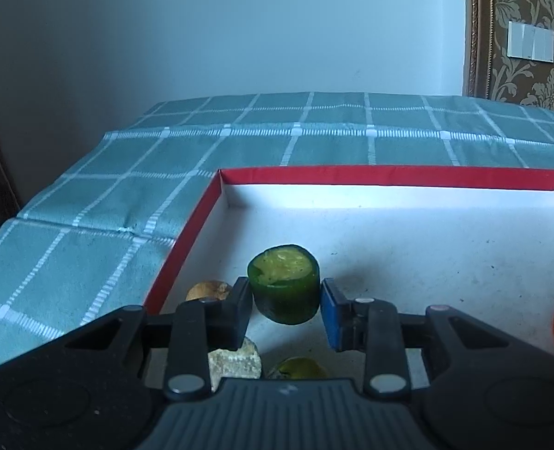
[INFO] the spot at <268, 54> depth (from camera): 68 cm
[INFO] further back: the spot at <452, 30> or the small green fruit @ <298, 369>: The spot at <452, 30>
[INFO] the pale wall @ <205, 1> distance from lens: 60 cm
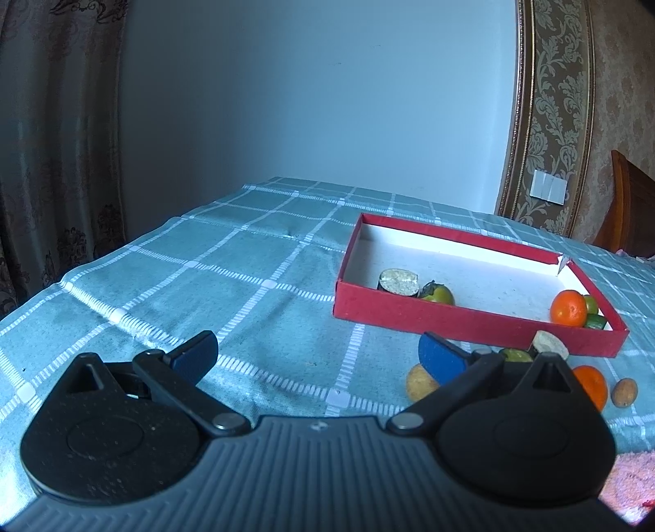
[INFO] the dark stalk cap @ <430, 288> depth (from camera): 23 cm
[INFO] further back: the yellowish fruit @ <418, 383> or the red box @ <450, 323>: The red box
[INFO] the desk @ <229, 278> distance from lens: 28 cm
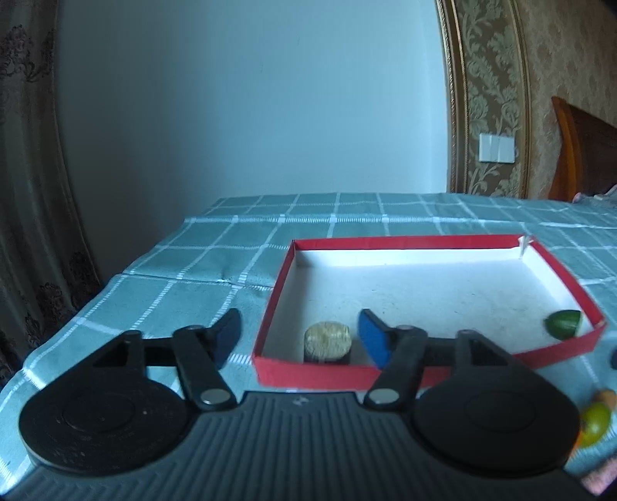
[INFO] the red box @ <309, 376> depth (from camera): 18 cm
[INFO] further back: the spot at <396, 256> or the spot at <450, 86>: The spot at <450, 86>
[INFO] the spot at <338, 224> distance from lens: 48 cm
